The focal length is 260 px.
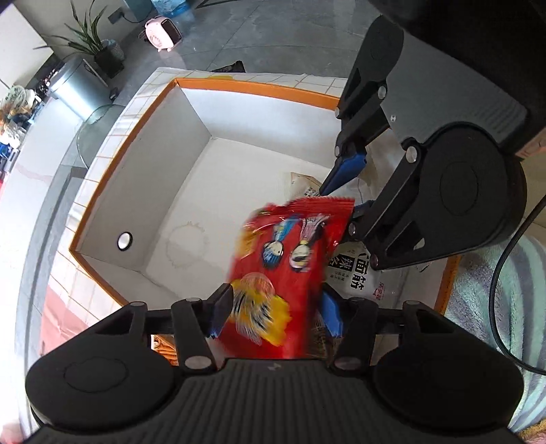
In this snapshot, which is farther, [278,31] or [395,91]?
[278,31]

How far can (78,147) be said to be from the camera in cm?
112.0

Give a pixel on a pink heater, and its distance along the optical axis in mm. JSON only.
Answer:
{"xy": [162, 32], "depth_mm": 1092}

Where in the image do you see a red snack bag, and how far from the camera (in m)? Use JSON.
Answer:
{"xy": [283, 269], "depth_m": 0.133}

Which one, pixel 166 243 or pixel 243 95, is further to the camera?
pixel 166 243

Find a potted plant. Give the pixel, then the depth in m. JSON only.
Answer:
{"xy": [99, 48], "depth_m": 1.110}

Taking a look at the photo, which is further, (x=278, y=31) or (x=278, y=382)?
(x=278, y=31)

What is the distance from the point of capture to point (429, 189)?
0.076 meters

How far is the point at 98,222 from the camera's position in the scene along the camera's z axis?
8.17 inches

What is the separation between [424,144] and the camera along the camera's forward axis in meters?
0.077

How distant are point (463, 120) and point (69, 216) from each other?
0.512 metres

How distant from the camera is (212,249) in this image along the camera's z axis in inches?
10.46

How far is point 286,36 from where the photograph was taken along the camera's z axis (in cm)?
103.4

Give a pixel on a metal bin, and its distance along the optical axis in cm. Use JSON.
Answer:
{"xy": [78, 85], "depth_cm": 91.9}

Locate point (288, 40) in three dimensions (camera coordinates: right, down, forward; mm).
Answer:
(76, -938, 1020)

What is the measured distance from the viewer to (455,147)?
63mm

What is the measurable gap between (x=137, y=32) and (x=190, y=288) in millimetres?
2396

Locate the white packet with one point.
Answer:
[355, 273]

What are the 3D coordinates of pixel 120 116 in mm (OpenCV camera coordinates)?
(-302, -219, 399)

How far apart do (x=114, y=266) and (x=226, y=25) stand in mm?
1638

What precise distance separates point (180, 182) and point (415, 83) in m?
0.281

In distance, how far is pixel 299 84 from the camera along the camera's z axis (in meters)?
0.315
